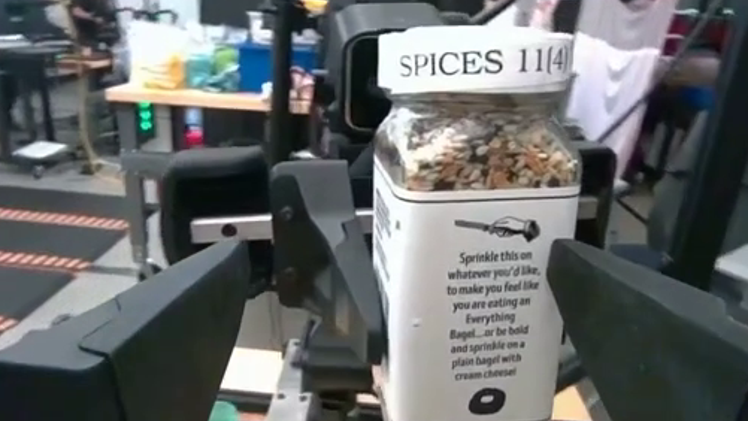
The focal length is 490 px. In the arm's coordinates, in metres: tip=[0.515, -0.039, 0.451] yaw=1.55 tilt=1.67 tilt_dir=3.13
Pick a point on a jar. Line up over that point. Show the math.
Jar: at (471, 253)
Going straight down, the gripper lands at: (399, 266)
Error right in the picture: about 0.015 m
Error up in the picture: about -0.003 m
Picture right, in the arm's axes = (cos(yaw), sin(yaw)) = (cos(1.55), sin(1.55)) = (0.021, 1.000)
Picture up, in the arm's axes = (-sin(yaw), cos(yaw)) = (-1.000, 0.021)
Move = error right * picture right + error up * picture up = 0.015 * (0.021, 1.000) + (-0.003) * (-1.000, 0.021) = (0.003, 0.015) m
Target = tip + move = (0.515, -0.039) + (0.003, 0.015) = (0.518, -0.024) m
Distance to move = sqrt(0.003^2 + 0.015^2) = 0.015 m
Lined up before moving (within 0.02 m)? 0.015 < 0.02, so yes
